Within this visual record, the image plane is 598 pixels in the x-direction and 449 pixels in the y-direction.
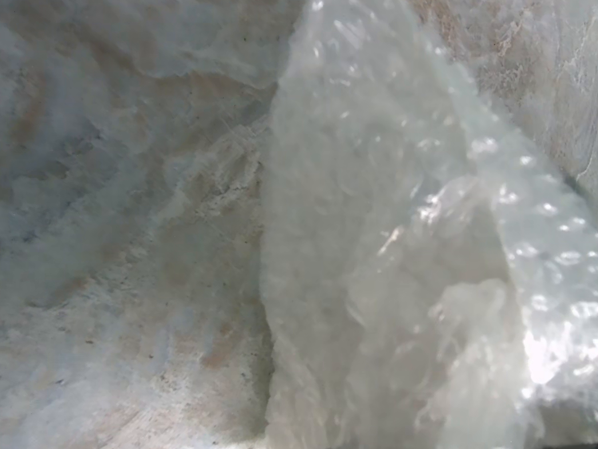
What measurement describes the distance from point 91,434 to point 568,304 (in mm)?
143

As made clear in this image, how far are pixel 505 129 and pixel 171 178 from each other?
0.115 metres

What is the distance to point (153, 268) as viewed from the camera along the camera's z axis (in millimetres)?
147

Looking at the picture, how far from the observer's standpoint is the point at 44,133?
0.135m

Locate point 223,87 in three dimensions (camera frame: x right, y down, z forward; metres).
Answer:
(-0.027, -0.049, 0.162)

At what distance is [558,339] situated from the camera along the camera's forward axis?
0.224 feet

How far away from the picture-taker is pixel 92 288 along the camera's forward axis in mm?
139

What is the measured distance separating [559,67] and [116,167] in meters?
0.351

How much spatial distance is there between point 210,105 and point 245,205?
0.037m

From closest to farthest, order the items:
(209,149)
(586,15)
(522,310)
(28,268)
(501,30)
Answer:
(522,310) → (28,268) → (209,149) → (501,30) → (586,15)

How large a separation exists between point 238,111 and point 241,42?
0.026 meters

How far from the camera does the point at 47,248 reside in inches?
5.27

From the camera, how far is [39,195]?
0.134 metres

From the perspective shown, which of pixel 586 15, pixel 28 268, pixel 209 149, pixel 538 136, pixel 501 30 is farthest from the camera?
pixel 586 15

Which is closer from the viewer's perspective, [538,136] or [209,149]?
[209,149]

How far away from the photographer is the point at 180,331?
5.91 inches

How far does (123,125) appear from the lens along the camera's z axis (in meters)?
0.145

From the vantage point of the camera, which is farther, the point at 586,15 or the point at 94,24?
the point at 586,15

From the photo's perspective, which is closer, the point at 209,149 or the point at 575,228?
the point at 575,228

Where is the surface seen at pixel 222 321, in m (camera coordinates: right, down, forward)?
(-0.027, 0.035, 0.157)

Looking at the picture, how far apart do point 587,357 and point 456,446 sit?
0.037m

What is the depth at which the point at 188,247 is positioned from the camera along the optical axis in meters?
0.153

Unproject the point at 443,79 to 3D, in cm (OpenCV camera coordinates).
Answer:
(3.0, -2.9, 7.8)
